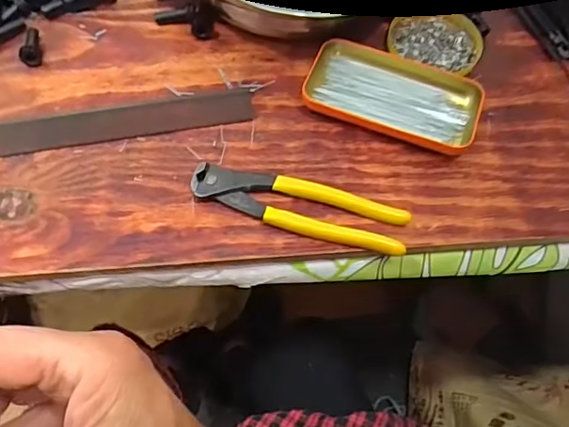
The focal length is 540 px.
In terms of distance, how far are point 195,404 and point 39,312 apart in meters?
0.414

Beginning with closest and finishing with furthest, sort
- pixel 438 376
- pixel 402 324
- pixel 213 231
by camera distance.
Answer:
pixel 213 231
pixel 438 376
pixel 402 324

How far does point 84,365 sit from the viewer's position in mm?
194

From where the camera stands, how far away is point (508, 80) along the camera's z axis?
491mm

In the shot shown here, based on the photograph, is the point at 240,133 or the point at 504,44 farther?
the point at 504,44

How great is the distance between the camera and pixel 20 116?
442 millimetres

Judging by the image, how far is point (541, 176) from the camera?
1.453 ft

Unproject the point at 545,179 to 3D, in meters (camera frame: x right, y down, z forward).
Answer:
(0.214, -0.028, 0.442)

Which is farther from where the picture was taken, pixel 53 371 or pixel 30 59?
pixel 30 59

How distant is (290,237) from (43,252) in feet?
0.594

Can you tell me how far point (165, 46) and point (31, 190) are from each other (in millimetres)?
178

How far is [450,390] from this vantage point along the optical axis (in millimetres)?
901

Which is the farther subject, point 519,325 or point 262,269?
point 519,325

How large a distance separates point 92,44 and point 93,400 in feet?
1.269

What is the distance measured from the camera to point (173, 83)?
0.472 meters

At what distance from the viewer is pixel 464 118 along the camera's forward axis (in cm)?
46.5

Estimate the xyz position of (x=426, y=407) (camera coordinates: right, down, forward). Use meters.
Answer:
(0.264, 0.361, 0.998)

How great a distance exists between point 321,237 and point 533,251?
0.177 metres

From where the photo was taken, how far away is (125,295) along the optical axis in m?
1.142

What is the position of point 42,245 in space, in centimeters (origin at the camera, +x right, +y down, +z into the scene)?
(-17.8, 2.3, 39.6)

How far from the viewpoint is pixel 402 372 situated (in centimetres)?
110.6

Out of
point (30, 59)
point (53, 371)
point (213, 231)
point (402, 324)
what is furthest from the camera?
point (402, 324)

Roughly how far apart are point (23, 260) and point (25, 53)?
0.194 meters
